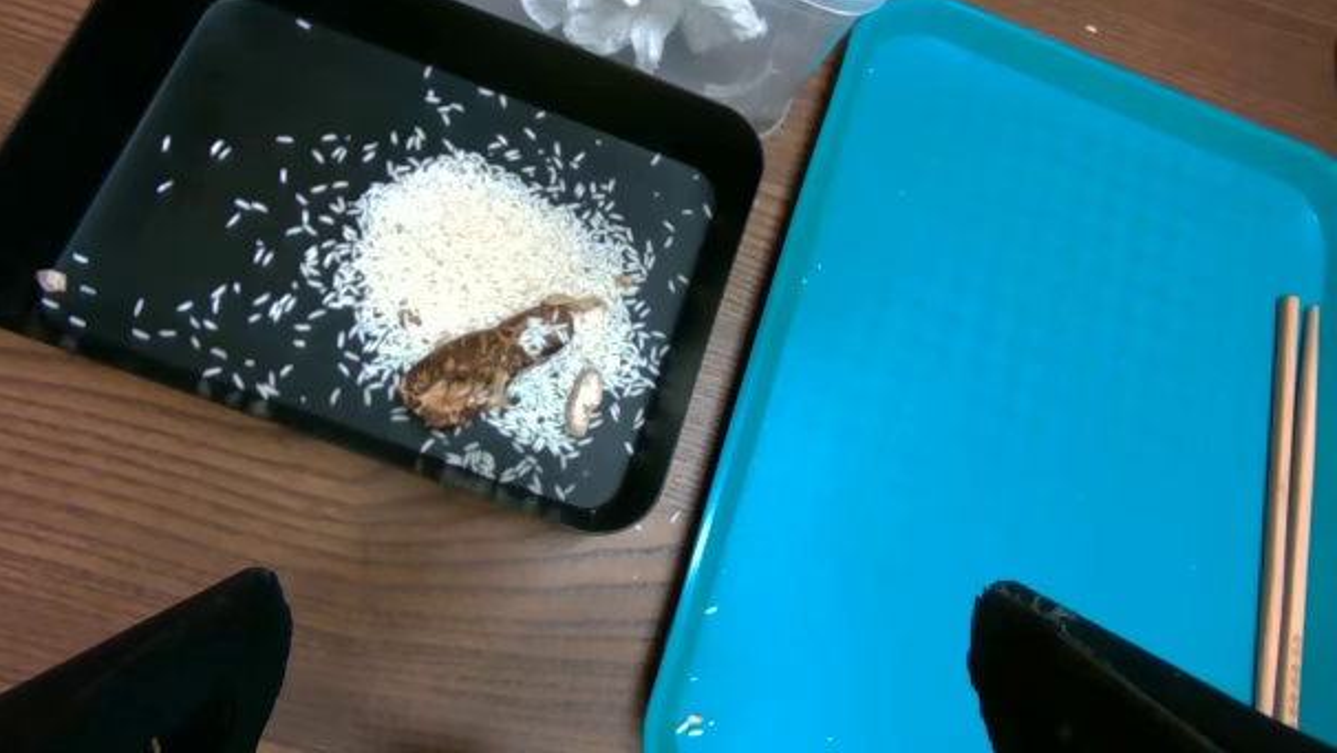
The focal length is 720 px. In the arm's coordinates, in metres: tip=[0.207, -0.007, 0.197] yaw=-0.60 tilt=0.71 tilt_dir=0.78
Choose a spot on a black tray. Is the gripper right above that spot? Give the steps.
Black tray: pixel (245, 49)
Where the gripper would land: (548, 555)
Gap right in the image ≈ -0.142 m
Gap up in the image ≈ 0.215 m
Image right, in the arm's axes = (cos(yaw), sin(yaw)) = (cos(-0.60), sin(-0.60)) = (0.825, -0.565)
Image up, in the arm's axes = (-sin(yaw), cos(yaw)) = (0.565, 0.825)
Move = gap right × image right + gap up × image up = -0.142 × (0.825, -0.565) + 0.215 × (0.565, 0.825) = (0.004, 0.258) m
Target = tip + move = (0.207, -0.007) + (0.004, 0.258) = (0.211, 0.251) m
Distance to move = √(0.004² + 0.258²) = 0.258 m
Lined up (within 0.02 m)? 0.258 ≥ 0.02, so no
